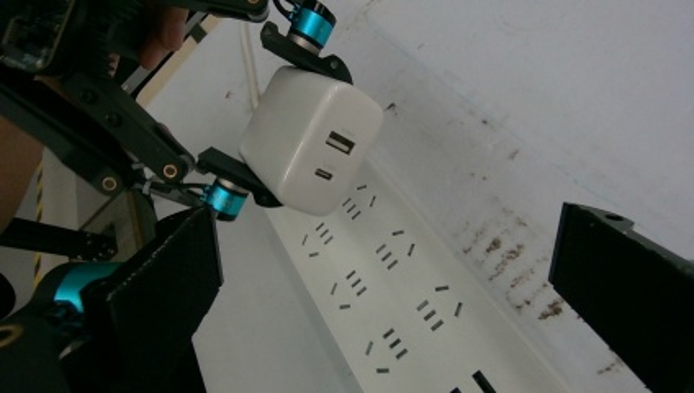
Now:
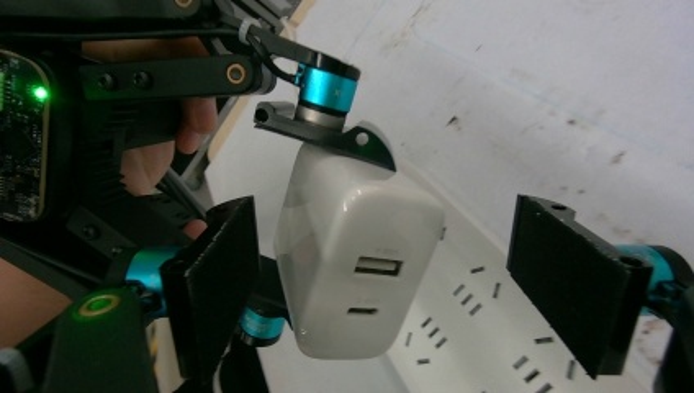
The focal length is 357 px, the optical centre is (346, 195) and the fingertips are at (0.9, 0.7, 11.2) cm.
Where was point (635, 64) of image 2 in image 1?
[535, 84]
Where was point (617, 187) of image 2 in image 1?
[509, 178]
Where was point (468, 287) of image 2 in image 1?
[389, 246]
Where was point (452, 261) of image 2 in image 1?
[377, 225]
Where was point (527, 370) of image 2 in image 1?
[427, 311]
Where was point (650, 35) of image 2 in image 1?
[548, 63]
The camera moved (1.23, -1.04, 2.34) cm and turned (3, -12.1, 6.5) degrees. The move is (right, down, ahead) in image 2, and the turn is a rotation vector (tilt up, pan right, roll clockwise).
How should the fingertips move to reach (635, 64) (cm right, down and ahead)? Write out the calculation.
Same point in image 1: (535, 84)
Lens distortion: small, but the point shifts too little to triangulate reliably
Depth by eye ≈ 18.7 cm
Right of the camera ≈ 15.3 cm
Down from the camera ≈ -7.0 cm
From the fingertips = (right, down, depth) - fingertips = (15.3, -7.0, 18.7) - (0.9, 0.7, 11.2) = (14.4, -7.7, 7.5) cm
Is that point where the fingertips would close? no
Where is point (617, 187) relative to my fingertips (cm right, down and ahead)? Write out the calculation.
Same point in image 1: (509, 178)
Lens distortion: small
Without the rotation = (509, 178) rotated by (-3, 12.1, -6.5) degrees = (608, 170)
Shift in y = 170 - 187 = -17 px
Pixels from centre = 170 - 195 = -25 px
Depth = (focal length × move down - pixels from centre × move ahead) / shift = (357 × (-1.04) - (-25) × 2.34) / (-17) = (-371.28 - (-58.5)) / (-17) = -312.78 / (-17) = 18.4 cm
Right of the camera = (x - centre x) × depth / focal length = (617 - 346) × 18.4 / 357 = 14.0 cm
Down from the camera = (y - centre y) × depth / focal length = (187 - 195) × 18.4 / 357 = -0.4 cm
From the fingertips = (right, down, depth) - fingertips = (14.0, -0.4, 18.4) - (0.9, 0.7, 11.2) = (13.1, -1.1, 7.2) cm
Is that point where the fingertips would close? no
